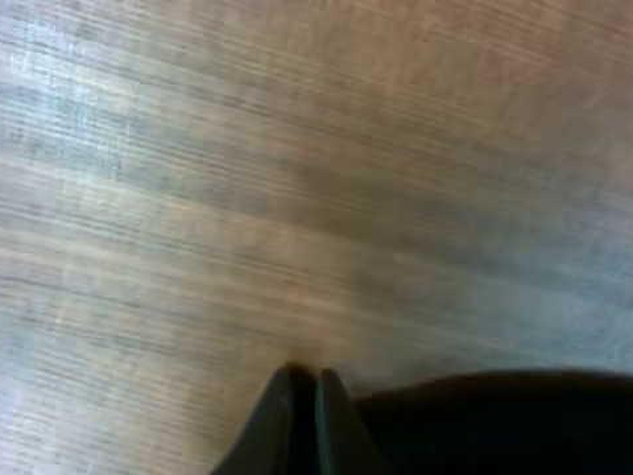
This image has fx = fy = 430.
From where the picture was taken, the point at column 128, row 29 is about 9cm away.
The straight-line distance between the point at column 128, row 29 and the clothes near column 546, row 422 is 13cm.
Looking through the camera, the clothes near column 546, row 422 are about 11cm away.
The scene depth at the point at column 405, row 306 is 10cm.
Looking through the camera, the point at column 209, row 139 is about 9cm away.
The depth of the point at column 500, row 95 is 10cm.
From the look of it, the point at column 306, row 25 is 9cm from the camera.
The point at column 431, row 371 is at a depth of 10cm.
